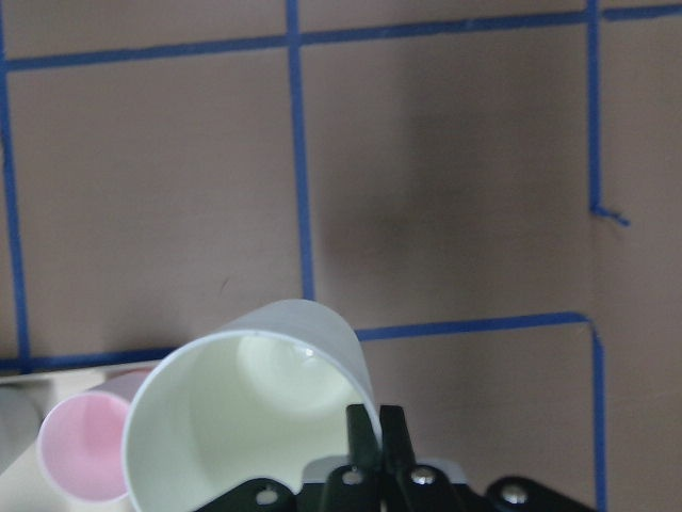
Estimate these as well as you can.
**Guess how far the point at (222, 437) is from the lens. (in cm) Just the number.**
19.3

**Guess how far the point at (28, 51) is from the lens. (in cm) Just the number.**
39.4

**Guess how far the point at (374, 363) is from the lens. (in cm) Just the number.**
41.4

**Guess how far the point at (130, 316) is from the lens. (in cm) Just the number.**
40.5

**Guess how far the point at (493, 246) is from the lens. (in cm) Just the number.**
41.5

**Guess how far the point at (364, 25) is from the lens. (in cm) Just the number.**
40.3

